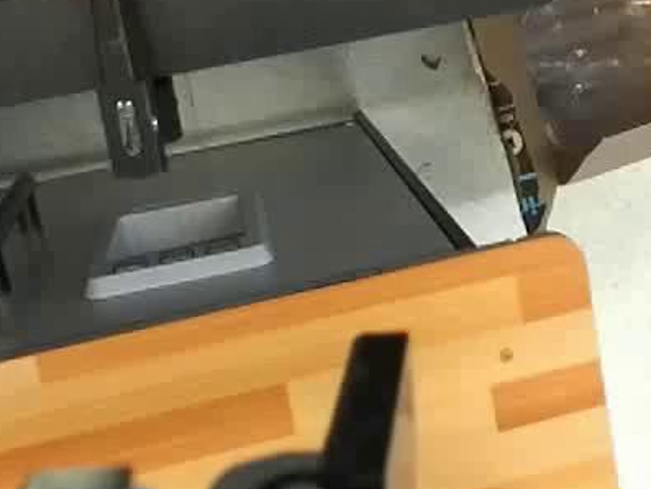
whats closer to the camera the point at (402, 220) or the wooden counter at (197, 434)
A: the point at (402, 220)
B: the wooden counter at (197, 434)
B

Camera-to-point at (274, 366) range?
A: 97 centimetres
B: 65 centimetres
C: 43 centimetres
B

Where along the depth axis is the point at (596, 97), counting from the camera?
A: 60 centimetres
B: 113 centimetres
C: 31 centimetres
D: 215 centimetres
B

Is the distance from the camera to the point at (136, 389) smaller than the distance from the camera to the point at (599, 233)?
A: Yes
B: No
A

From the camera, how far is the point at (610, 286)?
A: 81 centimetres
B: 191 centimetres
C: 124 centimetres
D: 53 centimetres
C

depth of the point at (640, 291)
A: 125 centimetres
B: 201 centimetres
A

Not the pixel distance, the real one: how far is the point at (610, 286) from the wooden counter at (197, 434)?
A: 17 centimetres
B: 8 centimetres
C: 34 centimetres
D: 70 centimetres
D

